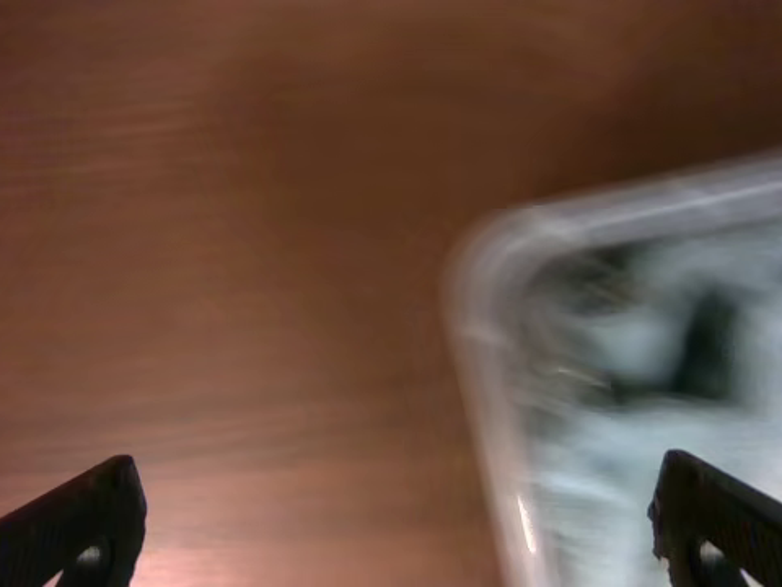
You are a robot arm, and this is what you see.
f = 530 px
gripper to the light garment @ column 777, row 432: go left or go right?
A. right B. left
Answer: A
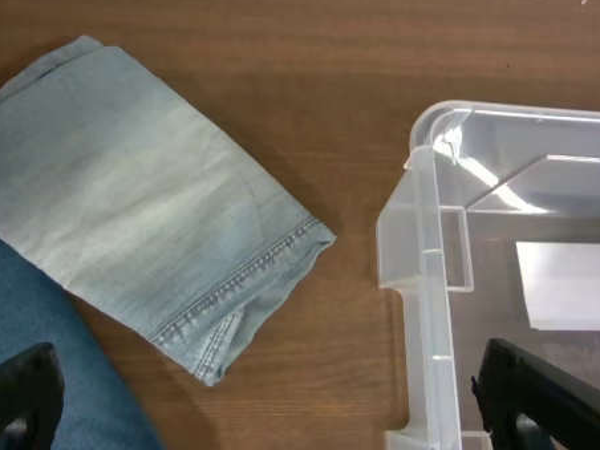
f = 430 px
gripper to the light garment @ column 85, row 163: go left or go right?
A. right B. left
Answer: B
